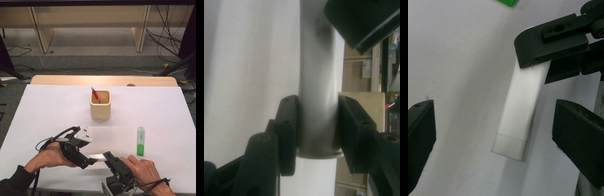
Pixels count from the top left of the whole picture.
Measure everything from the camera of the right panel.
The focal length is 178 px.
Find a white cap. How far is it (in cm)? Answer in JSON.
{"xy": [517, 109], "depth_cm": 11.2}
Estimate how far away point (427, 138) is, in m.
0.089
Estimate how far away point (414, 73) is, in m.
0.202
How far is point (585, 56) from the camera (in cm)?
13.0
